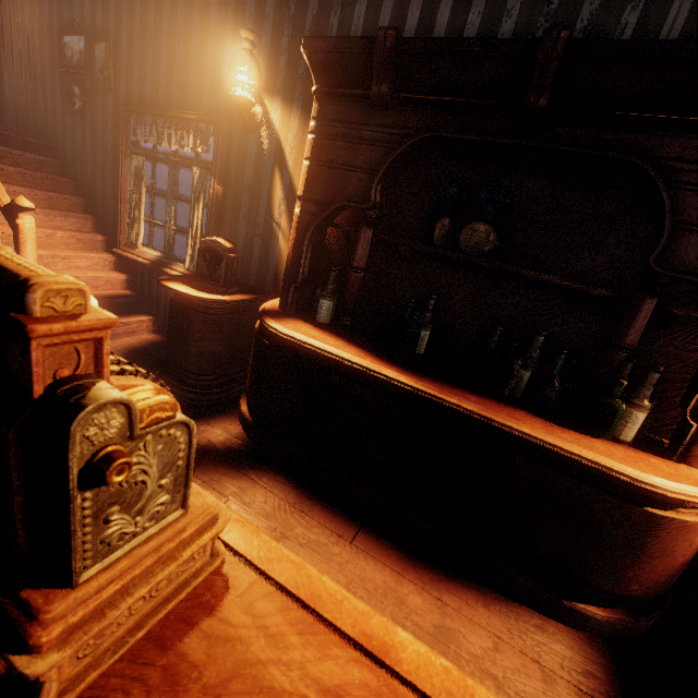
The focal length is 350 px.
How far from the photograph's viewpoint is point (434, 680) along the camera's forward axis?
0.68 meters

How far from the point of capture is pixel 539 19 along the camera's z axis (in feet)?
7.15

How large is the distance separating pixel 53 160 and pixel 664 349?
6752 millimetres

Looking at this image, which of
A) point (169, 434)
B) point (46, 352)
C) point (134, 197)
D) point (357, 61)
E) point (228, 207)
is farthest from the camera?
point (134, 197)

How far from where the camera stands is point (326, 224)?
9.11 feet

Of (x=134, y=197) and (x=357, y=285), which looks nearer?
(x=357, y=285)

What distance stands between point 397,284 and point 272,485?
180 cm

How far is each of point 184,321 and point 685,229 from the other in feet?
11.0

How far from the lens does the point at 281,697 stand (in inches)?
24.0

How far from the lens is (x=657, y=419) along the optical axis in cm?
224

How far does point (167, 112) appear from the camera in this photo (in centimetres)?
359

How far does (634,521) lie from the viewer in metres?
1.74

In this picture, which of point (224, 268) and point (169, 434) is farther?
point (224, 268)

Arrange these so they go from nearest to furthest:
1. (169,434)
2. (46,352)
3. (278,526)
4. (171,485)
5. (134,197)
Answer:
1. (46,352)
2. (169,434)
3. (171,485)
4. (278,526)
5. (134,197)

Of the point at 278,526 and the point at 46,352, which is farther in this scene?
the point at 278,526

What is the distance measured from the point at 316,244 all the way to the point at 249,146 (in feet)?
4.45

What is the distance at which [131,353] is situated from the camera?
3.71 meters

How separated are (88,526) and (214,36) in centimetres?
429

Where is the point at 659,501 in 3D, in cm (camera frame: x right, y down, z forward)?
(153, 75, 172)

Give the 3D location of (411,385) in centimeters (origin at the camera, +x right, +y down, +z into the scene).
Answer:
(38, 22, 214)

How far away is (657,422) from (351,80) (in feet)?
9.88

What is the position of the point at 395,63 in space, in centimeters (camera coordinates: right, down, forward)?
(29, -177, 216)

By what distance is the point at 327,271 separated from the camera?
123 inches
